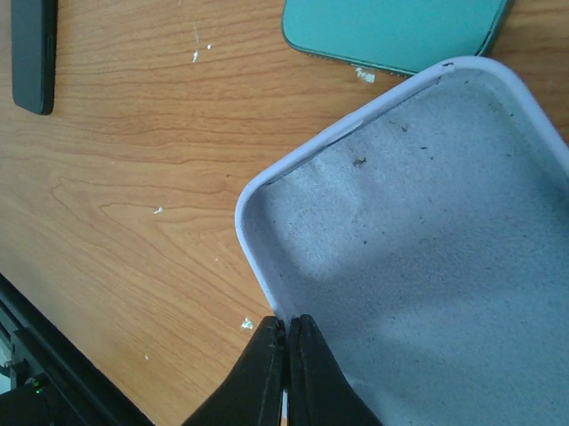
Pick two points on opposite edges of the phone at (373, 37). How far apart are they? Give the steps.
Actual size ≈ 6.7 cm
Opposite edges: (284, 37), (494, 37)
Size in the image = 494 − 284 = 210 px
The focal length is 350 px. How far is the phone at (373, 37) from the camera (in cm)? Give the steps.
Depth = focal length × actual size ÷ size in the image = 350 × 6.7 ÷ 210 = 11.2 cm
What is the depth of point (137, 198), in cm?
20.5
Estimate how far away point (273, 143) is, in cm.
14.1
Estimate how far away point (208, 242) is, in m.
0.169
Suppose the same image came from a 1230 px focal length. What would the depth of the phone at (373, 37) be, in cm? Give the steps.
Depth = focal length × actual size ÷ size in the image = 1230 × 6.7 ÷ 210 = 39.2 cm
